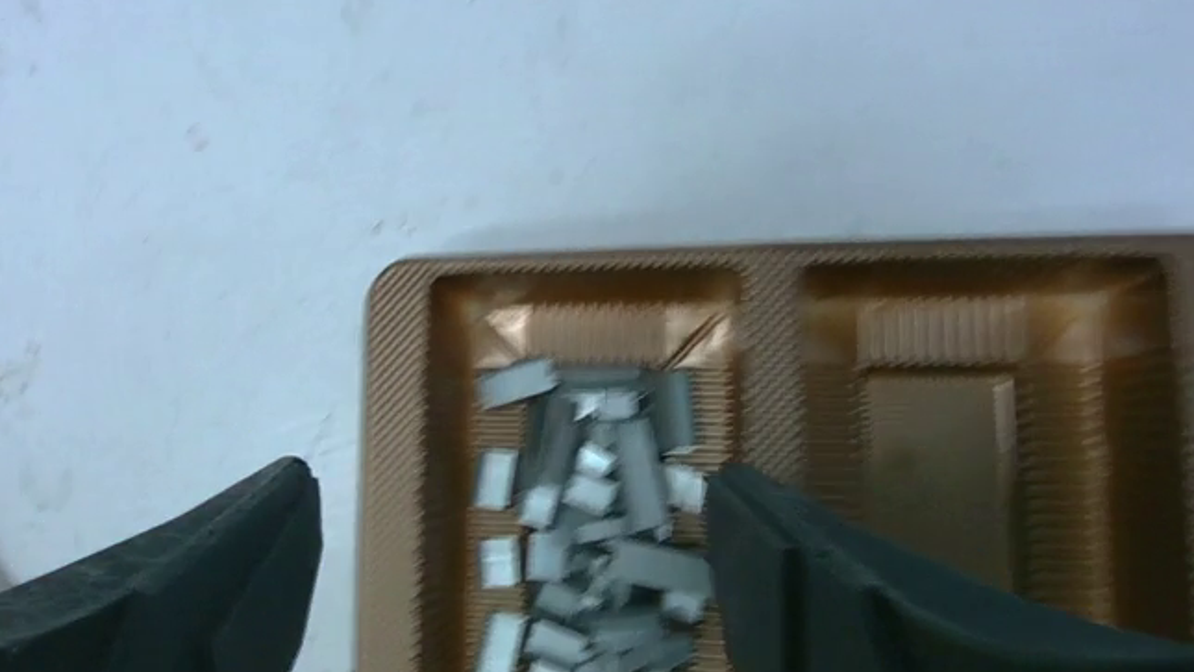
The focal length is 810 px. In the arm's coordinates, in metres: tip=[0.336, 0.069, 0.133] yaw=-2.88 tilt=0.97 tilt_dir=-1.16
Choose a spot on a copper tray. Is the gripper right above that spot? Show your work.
Copper tray: pixel (998, 391)
Spot straight below the gripper: (594, 457)
Offset right in the image ~ 0.129 m
Offset up in the image ~ 0.022 m
Image right, in the arm's axes = (cos(yaw), sin(yaw)) = (cos(-2.88), sin(-2.88)) = (-0.966, -0.259)
Image up, in the arm's axes = (-sin(yaw), cos(yaw)) = (0.259, -0.966)
Move = offset right * image right + offset up * image up = 0.129 * (-0.966, -0.259) + 0.022 * (0.259, -0.966) = (-0.119, -0.055) m
Target = tip + move = (0.336, 0.069) + (-0.119, -0.055) = (0.217, 0.014) m
Length of the move = sqrt((-0.119)**2 + (-0.055)**2) = 0.131 m
Lined up (within 0.02 m)? 0.131 >= 0.02, so no
